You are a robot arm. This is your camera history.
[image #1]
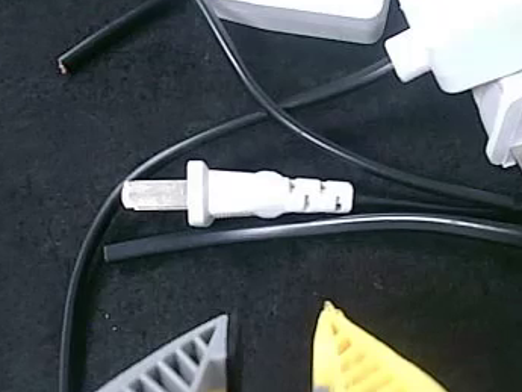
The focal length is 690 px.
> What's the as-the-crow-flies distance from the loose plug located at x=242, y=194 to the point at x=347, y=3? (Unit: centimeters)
5.4 cm
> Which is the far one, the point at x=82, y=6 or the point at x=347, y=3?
The point at x=82, y=6
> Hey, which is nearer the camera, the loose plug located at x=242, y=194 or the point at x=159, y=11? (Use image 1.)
The loose plug located at x=242, y=194
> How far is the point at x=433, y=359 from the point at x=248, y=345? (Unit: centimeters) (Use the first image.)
4.3 cm
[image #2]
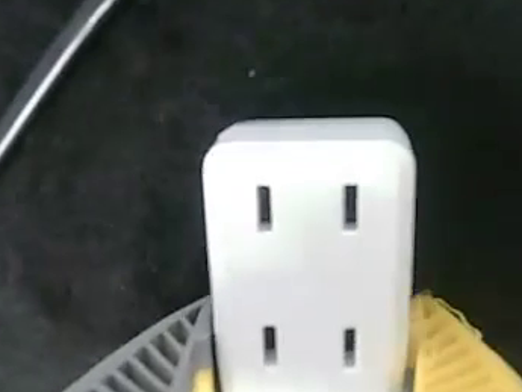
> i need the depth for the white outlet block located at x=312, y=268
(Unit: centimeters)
10.4 cm
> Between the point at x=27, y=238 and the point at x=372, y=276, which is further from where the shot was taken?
The point at x=27, y=238
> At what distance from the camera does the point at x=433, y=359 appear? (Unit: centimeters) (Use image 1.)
15.7 cm
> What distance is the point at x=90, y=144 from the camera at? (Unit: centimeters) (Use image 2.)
13.1 cm
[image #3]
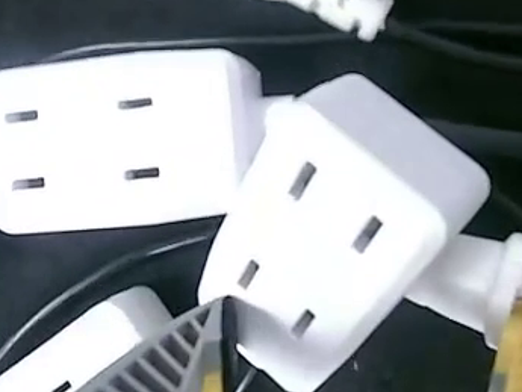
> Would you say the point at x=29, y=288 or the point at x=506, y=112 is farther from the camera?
The point at x=29, y=288
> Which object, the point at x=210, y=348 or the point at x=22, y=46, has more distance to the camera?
The point at x=22, y=46
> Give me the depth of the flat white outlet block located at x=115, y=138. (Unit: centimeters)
11.5 cm
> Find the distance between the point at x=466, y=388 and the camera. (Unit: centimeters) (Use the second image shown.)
10.0 cm
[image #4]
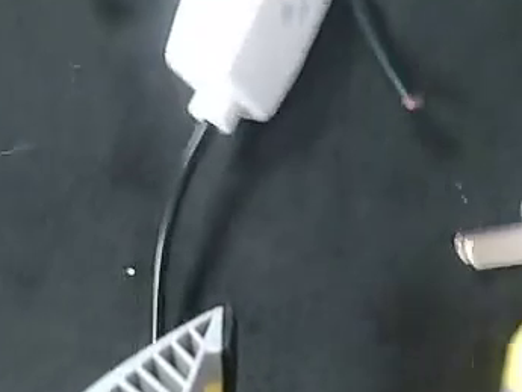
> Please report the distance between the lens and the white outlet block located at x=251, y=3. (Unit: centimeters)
16.3 cm
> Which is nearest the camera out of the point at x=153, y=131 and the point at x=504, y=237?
The point at x=504, y=237
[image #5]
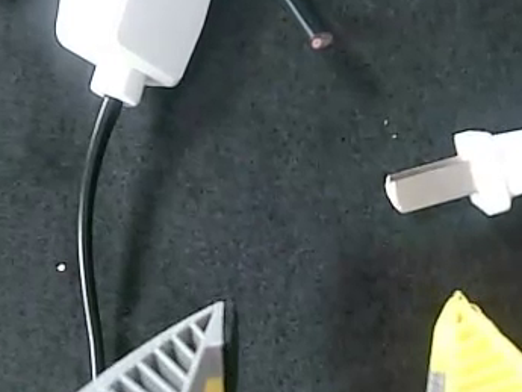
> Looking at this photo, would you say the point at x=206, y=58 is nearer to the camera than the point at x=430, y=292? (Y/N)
N
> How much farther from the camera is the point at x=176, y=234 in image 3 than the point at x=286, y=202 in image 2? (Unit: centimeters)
3.0 cm
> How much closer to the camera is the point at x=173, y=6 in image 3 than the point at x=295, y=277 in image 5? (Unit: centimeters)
3.0 cm
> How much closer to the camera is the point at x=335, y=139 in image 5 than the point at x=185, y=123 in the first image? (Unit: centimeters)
3.0 cm
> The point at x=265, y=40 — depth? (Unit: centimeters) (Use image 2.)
12.0 cm
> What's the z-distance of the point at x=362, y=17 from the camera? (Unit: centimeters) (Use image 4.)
18.3 cm
